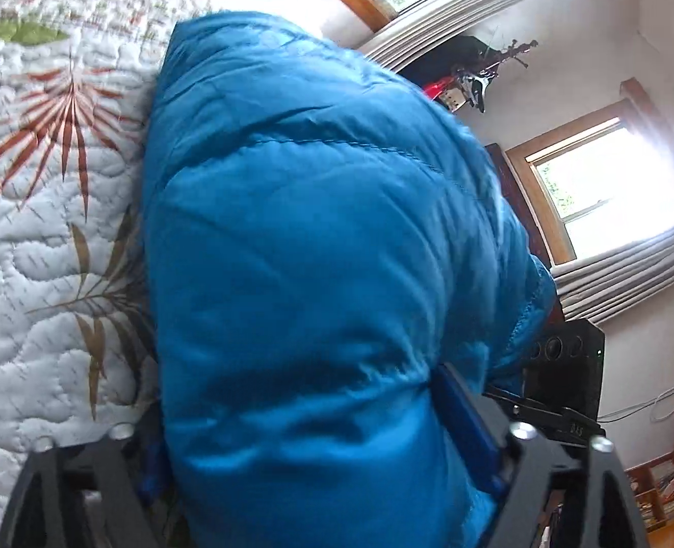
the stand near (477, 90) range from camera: 1.76m.
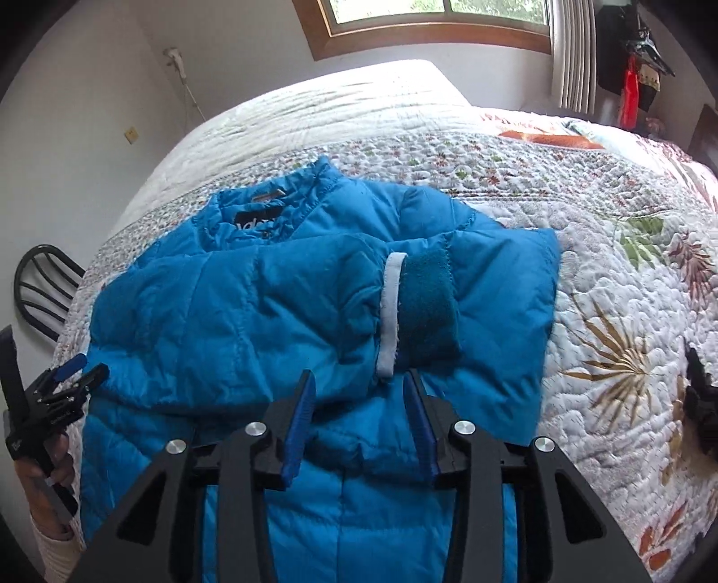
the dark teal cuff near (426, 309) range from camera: 0.14m.
